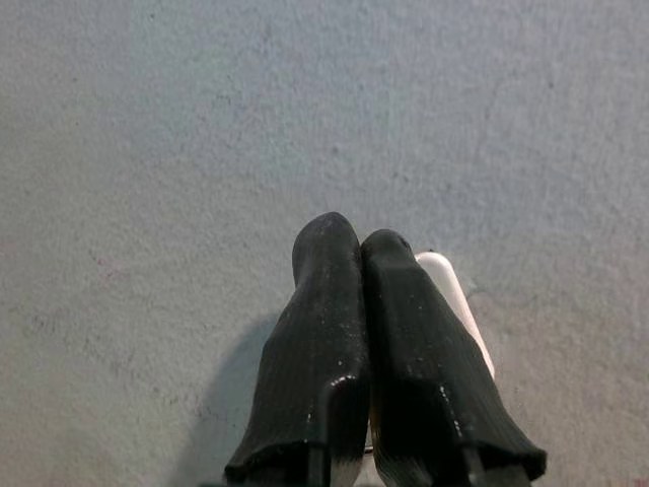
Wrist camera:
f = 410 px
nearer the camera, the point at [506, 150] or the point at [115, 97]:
the point at [506, 150]
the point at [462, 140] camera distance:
0.11 metres
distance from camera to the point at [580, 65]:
0.10 metres
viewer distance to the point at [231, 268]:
0.15 metres
